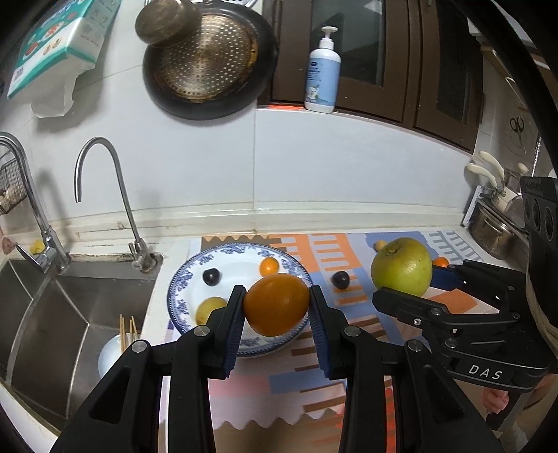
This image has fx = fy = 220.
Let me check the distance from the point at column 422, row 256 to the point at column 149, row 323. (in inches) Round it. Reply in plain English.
The distance is about 13 inches.

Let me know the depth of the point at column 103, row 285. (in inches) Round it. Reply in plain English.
About 12 inches from the camera.

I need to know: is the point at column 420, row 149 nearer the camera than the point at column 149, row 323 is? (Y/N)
N

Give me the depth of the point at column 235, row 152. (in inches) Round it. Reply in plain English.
Approximately 14 inches.

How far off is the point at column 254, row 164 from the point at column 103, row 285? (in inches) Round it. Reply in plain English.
It comes to 15 inches.

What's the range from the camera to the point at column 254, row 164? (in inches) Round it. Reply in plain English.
15 inches, roughly.

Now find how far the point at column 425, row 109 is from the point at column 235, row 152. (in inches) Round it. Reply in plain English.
It comes to 20 inches.

